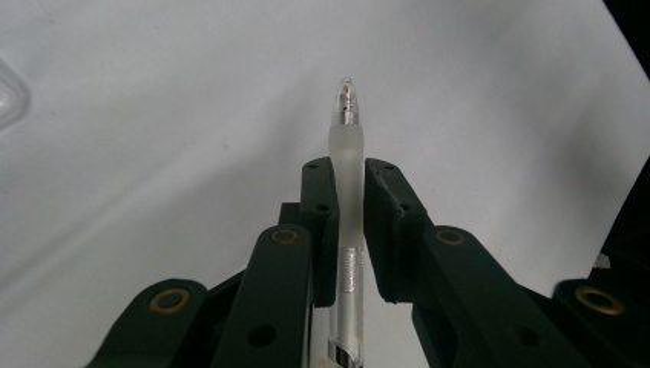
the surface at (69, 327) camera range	9.4 centimetres.
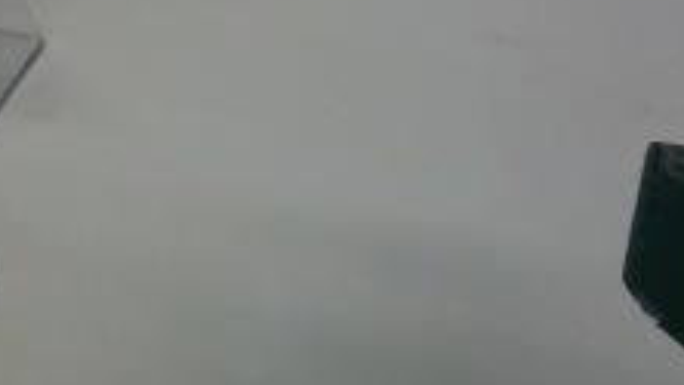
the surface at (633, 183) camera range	20.9 centimetres.
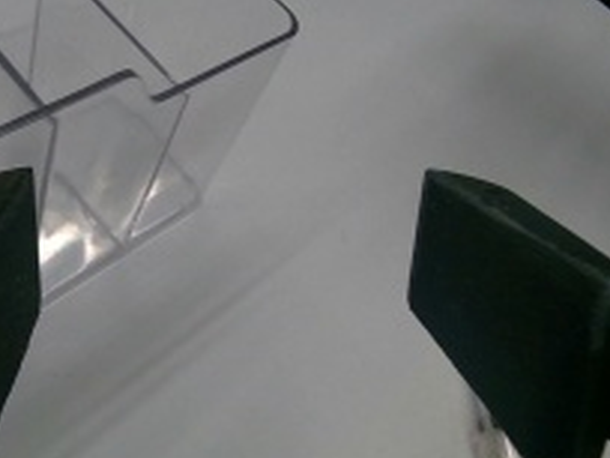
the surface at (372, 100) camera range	31.0 centimetres.
